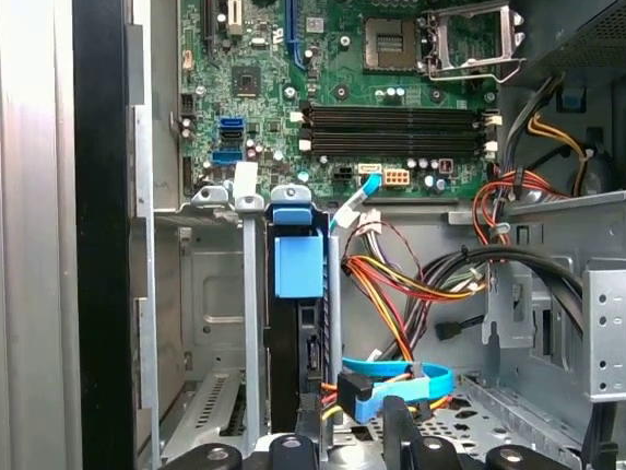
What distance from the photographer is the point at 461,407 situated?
0.294 m

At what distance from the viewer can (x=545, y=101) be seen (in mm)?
323

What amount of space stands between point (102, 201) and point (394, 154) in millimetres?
219

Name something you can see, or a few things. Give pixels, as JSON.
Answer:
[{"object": "light blue cable", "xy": [399, 387]}]

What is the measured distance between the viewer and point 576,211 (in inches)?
9.71

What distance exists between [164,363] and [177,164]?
143 millimetres

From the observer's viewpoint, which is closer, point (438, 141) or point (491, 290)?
point (491, 290)

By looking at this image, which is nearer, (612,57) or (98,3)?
(98,3)

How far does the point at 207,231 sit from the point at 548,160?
0.925ft

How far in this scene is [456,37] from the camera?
0.335 metres

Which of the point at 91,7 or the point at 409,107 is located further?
the point at 409,107

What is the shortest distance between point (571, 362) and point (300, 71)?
269mm

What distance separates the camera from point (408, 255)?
343mm

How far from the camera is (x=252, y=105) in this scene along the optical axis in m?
0.325

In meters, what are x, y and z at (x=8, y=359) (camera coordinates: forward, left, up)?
(0.327, 0.230, -0.094)

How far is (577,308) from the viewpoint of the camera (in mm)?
229

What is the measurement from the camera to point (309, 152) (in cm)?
32.5

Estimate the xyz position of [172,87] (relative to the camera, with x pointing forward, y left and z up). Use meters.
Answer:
(0.303, 0.097, 0.101)
